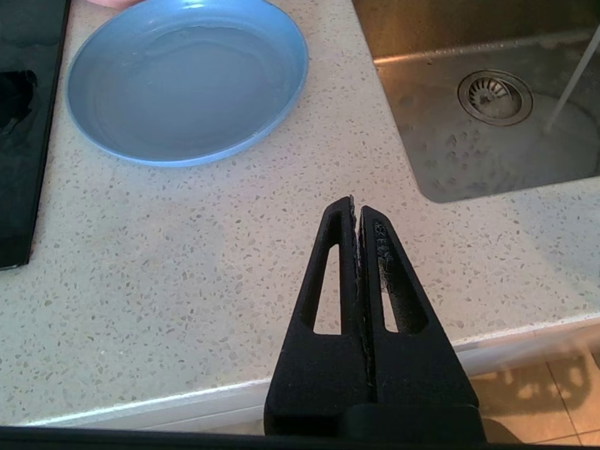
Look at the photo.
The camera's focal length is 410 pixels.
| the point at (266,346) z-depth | 10 inches |
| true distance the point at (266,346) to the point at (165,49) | 12 inches |
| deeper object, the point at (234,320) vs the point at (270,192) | the point at (270,192) |
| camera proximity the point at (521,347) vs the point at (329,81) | the point at (521,347) |
